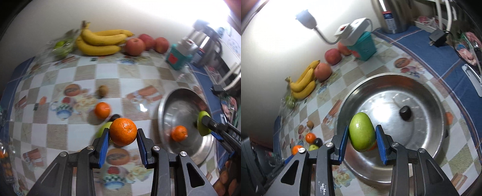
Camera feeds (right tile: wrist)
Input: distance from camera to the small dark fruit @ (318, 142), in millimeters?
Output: Approx. 233 mm
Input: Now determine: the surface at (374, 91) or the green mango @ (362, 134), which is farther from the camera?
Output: The surface at (374, 91)
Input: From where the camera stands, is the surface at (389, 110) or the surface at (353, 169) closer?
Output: The surface at (353, 169)
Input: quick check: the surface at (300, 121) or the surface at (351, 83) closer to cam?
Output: The surface at (351, 83)
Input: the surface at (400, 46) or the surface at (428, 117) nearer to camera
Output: The surface at (428, 117)
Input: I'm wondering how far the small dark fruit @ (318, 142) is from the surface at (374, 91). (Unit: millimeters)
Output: Approx. 212 mm
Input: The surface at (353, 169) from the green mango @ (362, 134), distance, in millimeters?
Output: Approx. 106 mm
